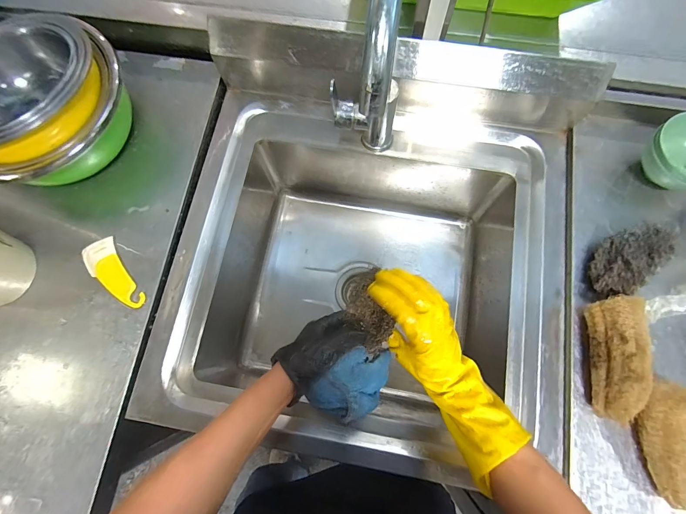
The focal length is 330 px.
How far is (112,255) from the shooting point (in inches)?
20.51

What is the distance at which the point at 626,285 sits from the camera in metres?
0.46

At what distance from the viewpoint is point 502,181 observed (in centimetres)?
57.8

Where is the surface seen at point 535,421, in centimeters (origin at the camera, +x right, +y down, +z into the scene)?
(26.5, 22.7, 46.1)

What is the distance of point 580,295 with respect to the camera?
0.49 metres

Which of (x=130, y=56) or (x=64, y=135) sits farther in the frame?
(x=130, y=56)

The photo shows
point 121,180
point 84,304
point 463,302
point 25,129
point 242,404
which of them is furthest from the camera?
point 463,302

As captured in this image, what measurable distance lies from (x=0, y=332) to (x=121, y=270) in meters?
0.19

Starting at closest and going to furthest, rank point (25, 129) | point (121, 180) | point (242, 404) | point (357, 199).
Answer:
point (242, 404), point (25, 129), point (121, 180), point (357, 199)

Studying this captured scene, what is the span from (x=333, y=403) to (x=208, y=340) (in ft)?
0.79

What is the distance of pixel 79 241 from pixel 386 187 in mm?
544

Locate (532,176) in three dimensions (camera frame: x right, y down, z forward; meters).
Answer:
(0.311, -0.133, 0.549)

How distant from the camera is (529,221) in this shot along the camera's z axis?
52.9 cm

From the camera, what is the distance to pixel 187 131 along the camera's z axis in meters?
0.57

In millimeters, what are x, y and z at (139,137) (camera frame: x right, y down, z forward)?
(-346, -203, 570)

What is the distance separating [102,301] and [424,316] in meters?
0.47

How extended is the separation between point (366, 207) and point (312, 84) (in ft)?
1.03

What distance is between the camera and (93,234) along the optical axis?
53.6 centimetres

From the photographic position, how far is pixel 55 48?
49.6cm

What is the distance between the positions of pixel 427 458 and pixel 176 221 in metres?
0.54

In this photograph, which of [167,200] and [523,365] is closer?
[523,365]

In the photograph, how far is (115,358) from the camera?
48.5 centimetres

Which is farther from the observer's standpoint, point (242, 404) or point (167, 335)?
point (167, 335)
